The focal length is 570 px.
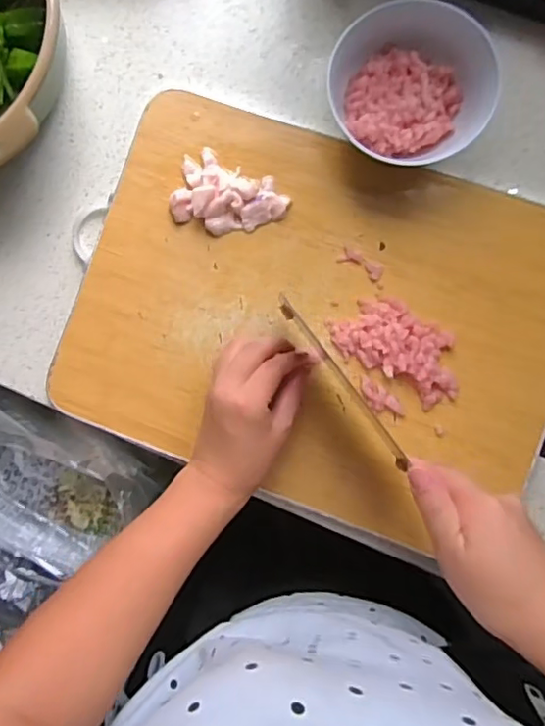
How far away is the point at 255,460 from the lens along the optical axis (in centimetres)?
43.3

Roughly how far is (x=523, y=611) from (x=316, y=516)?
178mm

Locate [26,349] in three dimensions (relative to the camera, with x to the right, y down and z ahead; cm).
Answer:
(-22.2, -1.4, 49.2)

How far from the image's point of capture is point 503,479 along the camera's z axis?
492mm

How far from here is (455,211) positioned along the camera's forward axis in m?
0.48

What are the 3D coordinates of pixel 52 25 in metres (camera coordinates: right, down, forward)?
(-0.168, -0.258, 0.390)

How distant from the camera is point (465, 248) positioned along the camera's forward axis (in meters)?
0.49

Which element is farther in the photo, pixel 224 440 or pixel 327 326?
pixel 327 326

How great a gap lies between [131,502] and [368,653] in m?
0.21

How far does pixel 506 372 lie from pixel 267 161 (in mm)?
263

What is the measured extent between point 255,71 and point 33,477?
467mm

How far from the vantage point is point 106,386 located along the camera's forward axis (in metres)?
0.48

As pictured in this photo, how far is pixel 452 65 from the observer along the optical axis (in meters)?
0.45

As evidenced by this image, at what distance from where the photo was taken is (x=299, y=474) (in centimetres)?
49.8

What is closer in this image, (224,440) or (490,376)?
(224,440)

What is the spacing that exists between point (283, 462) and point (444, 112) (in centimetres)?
31.3

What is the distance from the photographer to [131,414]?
0.49 m

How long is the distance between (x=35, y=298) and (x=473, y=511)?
1.245 feet

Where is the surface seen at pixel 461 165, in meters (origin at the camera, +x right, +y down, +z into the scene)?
(0.155, -0.168, 0.481)

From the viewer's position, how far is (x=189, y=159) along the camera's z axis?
0.47 meters

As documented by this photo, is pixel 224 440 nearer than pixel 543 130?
Yes
